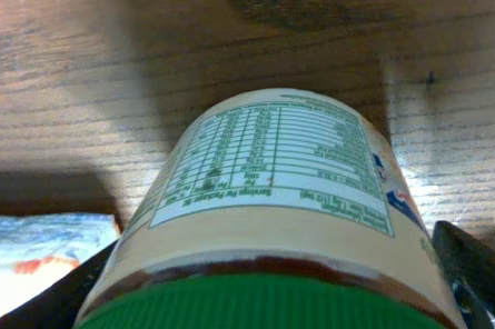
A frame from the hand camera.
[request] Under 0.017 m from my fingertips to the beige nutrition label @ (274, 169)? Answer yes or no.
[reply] No.
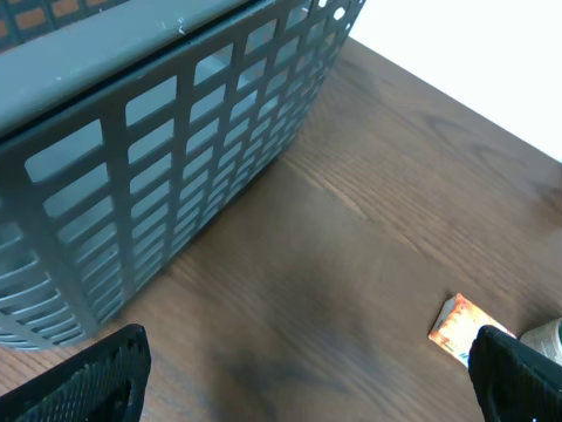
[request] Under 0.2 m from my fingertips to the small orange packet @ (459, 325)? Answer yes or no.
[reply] No.
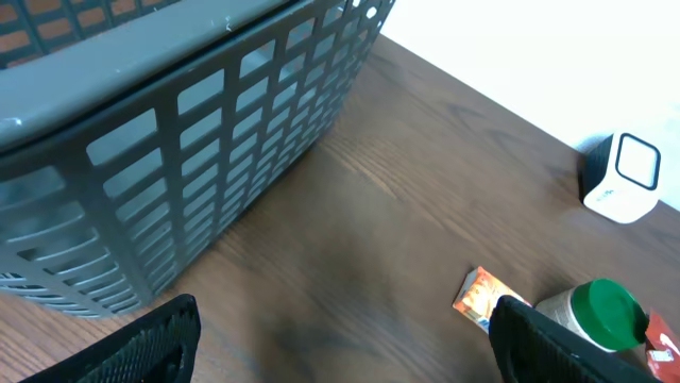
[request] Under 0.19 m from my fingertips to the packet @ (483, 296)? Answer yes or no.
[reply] No.
